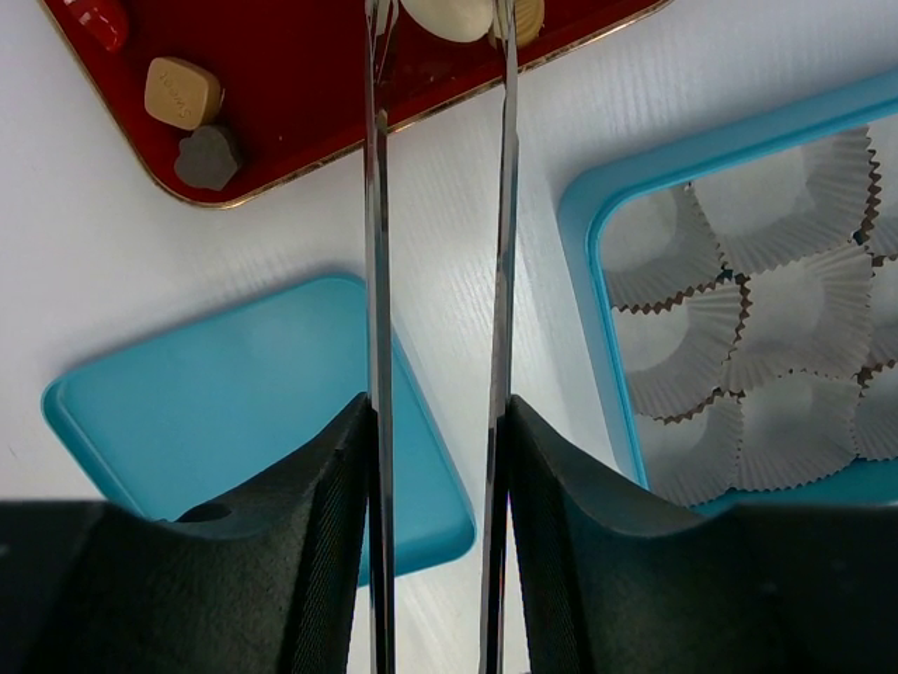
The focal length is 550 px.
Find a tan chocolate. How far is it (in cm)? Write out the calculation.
Location: (183, 94)
Edges: (170, 124), (192, 65)
Size in pixels = √((192 - 170)² + (124 - 65)²) = 63 px
Real size ≈ 2.5 cm
Distance from the camera = focal length × real size / size in pixels = 550 × 2.5 / 63 = 21.8 cm
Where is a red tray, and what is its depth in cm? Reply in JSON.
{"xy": [285, 56], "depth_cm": 22.8}
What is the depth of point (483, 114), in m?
0.239
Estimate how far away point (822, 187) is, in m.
0.242
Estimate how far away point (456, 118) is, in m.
0.240
